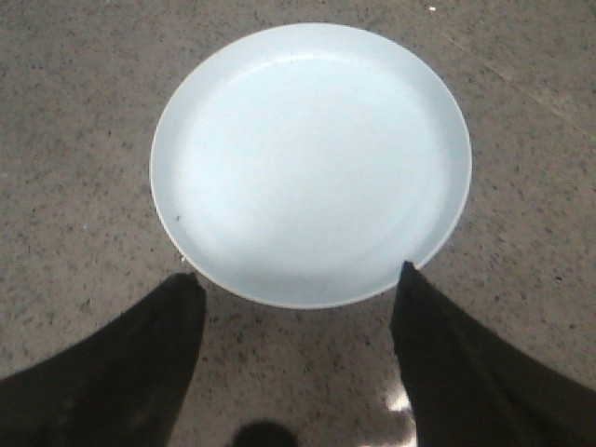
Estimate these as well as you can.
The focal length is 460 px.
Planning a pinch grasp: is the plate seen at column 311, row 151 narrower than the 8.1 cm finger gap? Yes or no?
no
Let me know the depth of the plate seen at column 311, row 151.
It's roughly 0.281 m from the lens.
